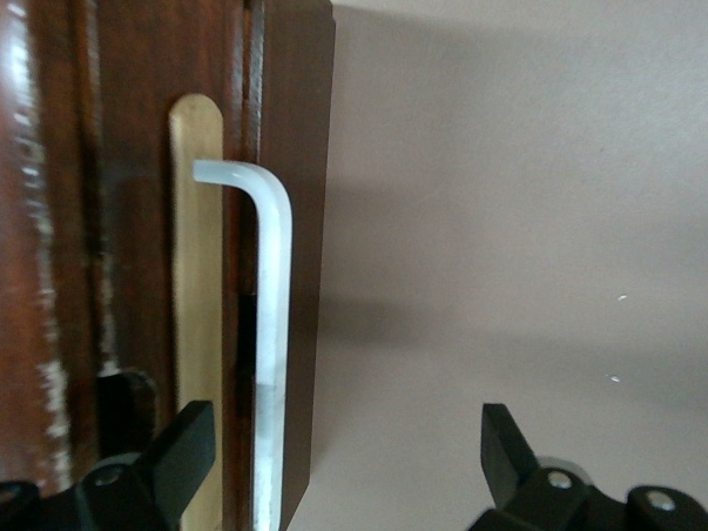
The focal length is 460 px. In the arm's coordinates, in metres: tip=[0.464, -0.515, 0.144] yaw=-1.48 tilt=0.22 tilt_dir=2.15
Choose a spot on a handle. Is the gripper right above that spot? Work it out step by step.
Handle: pixel (253, 179)
Where the gripper would land: (403, 303)
Offset right in the image ~ -0.027 m
Offset up in the image ~ 0.089 m
Image right, in the arm's axes = (cos(yaw), sin(yaw)) = (cos(-1.48), sin(-1.48)) = (0.091, -0.996)
Image up, in the arm's axes = (-sin(yaw), cos(yaw)) = (0.996, 0.091)
Move = offset right * image right + offset up * image up = -0.027 * (0.091, -0.996) + 0.089 * (0.996, 0.091) = (0.086, 0.035) m
Target = tip + move = (0.464, -0.515) + (0.086, 0.035) = (0.550, -0.480) m
Distance to move = sqrt(0.086**2 + 0.035**2) = 0.093 m
Lined up (within 0.02 m)? 0.093 >= 0.02, so no
